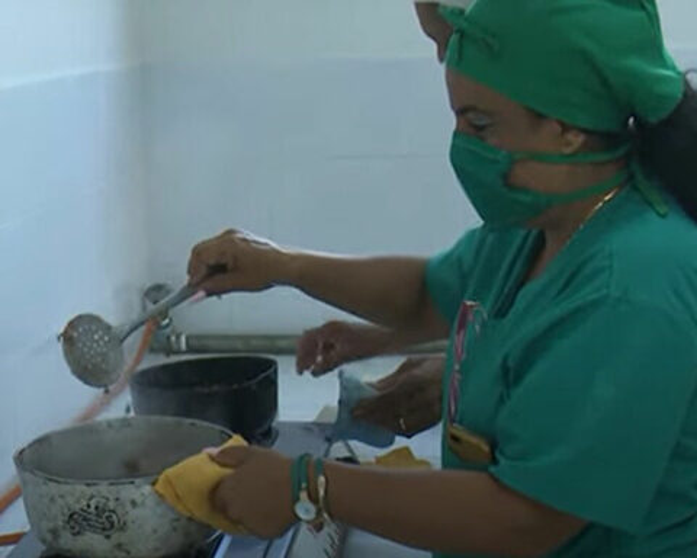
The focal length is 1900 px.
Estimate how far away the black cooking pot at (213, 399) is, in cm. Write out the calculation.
Opposite edges: (130, 396), (278, 396)
Actual size ≈ 22.4 cm
Size in the image = 278 - 130 = 148 px
Depth = focal length × actual size / size in the image = 1900 × 22.4 / 148 = 287.6 cm
